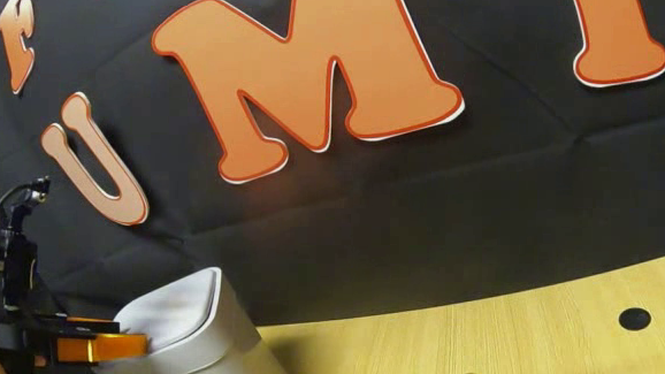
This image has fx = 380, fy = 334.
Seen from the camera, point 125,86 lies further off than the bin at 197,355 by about 6.7 inches.
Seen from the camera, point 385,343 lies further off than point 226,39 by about 4.8 inches.
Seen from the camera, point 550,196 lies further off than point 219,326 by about 3.4 inches.
